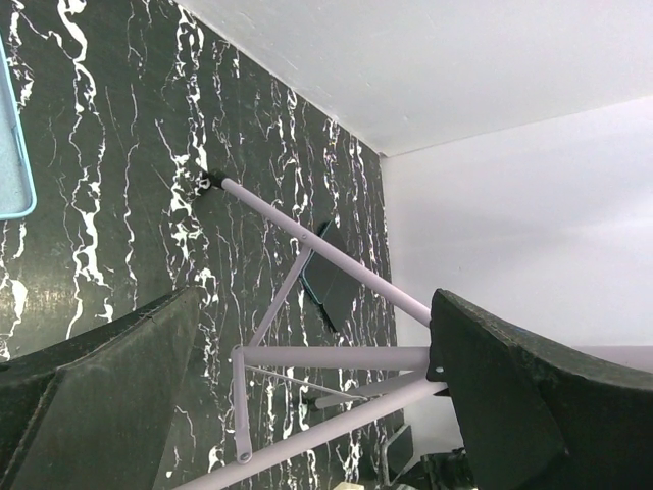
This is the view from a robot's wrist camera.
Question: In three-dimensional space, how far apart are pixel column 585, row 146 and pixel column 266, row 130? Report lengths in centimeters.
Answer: I'd say 63.5 cm.

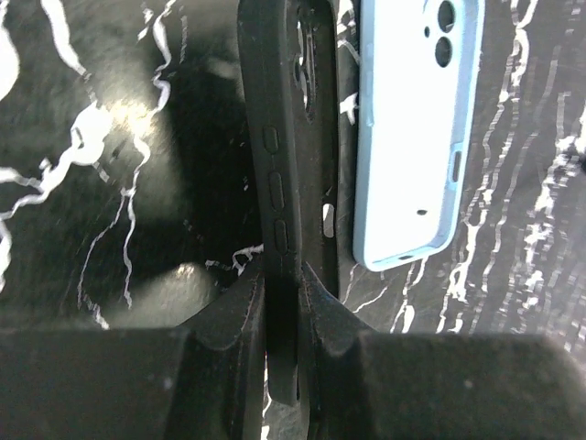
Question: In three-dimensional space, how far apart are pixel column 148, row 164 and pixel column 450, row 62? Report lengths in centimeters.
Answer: I'd say 17.1 cm.

